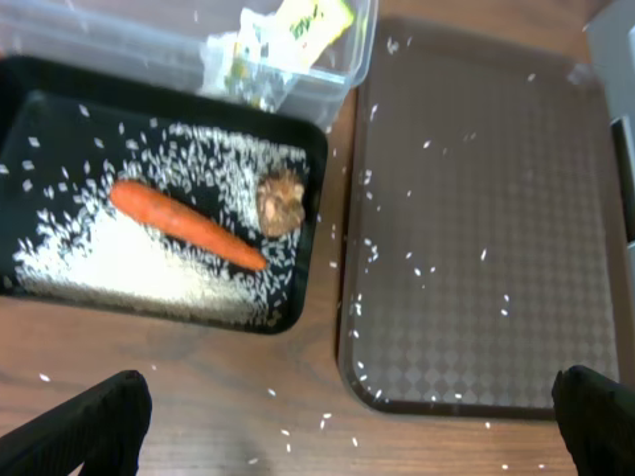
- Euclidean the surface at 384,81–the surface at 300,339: 277 mm.
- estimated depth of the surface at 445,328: 382 mm.
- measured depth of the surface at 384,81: 448 mm.
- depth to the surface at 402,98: 445 mm.
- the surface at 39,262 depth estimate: 349 mm.
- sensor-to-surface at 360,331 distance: 370 mm.
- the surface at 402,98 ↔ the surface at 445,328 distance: 239 mm.
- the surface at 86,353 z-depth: 337 mm.
